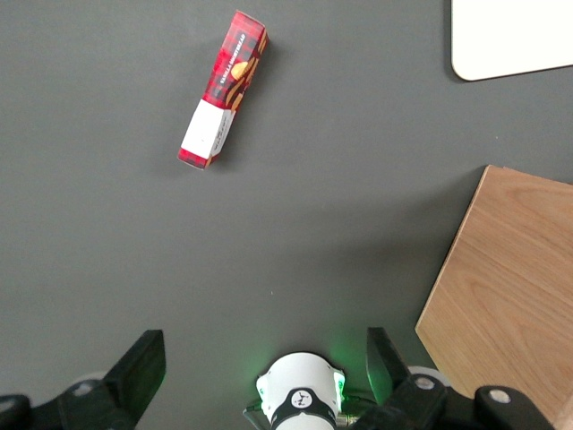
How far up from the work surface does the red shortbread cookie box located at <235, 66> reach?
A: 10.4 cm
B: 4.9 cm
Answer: A
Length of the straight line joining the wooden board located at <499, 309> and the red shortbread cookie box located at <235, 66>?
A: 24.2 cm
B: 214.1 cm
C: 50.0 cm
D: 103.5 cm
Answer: C
